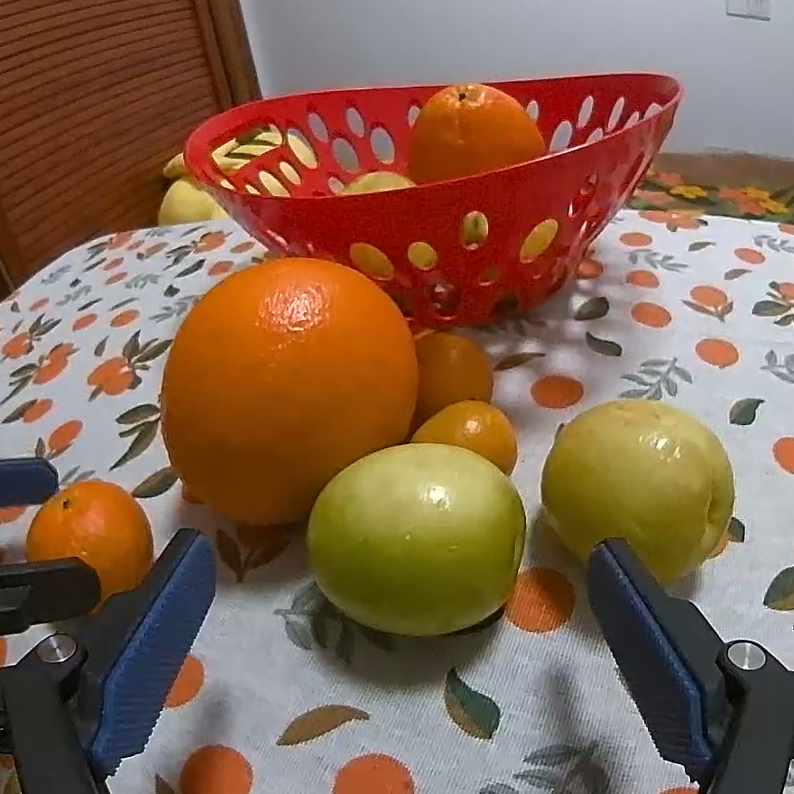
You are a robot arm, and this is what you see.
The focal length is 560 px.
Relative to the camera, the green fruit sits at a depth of 12.1 cm.
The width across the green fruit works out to 5.5 cm.
